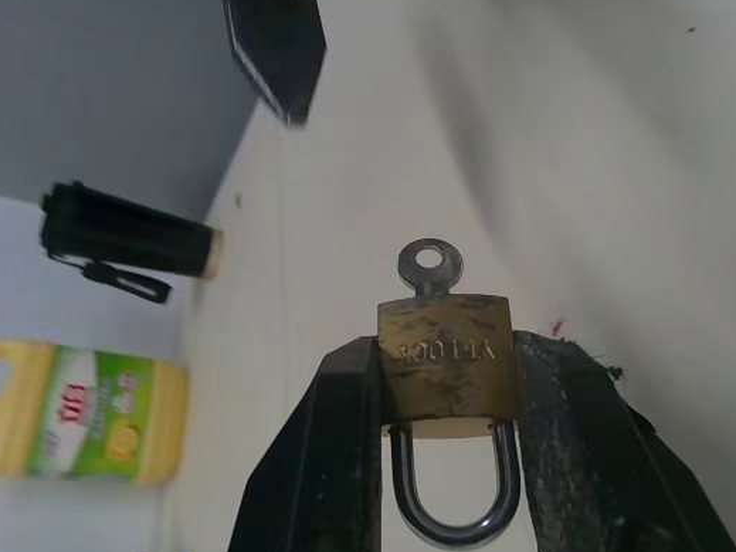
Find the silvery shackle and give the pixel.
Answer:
(454,494)

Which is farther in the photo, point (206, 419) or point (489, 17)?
point (206, 419)

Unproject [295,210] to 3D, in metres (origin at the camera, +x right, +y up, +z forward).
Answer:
(-0.053, 0.049, 0.425)

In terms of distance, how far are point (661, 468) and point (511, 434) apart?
32 mm

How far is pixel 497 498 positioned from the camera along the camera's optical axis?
0.292 ft

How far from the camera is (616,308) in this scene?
0.153m

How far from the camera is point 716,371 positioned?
124 millimetres

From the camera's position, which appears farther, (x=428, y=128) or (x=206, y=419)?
(x=206, y=419)

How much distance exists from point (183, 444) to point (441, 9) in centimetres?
48.5

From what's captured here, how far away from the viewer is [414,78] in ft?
0.966

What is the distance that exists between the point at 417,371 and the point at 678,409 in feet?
0.262

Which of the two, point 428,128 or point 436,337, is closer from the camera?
point 436,337

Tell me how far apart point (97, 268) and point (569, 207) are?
52.0 centimetres

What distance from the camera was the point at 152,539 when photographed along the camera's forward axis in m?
0.618

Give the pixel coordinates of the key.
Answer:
(431,261)

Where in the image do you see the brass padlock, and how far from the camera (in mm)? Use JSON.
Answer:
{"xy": [445, 362], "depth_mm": 91}

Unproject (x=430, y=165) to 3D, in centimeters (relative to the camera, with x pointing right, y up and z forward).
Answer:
(2.9, 5.1, 26.2)

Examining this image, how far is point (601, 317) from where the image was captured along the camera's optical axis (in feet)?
0.513

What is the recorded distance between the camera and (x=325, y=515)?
0.195 feet

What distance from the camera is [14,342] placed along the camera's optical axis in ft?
1.766
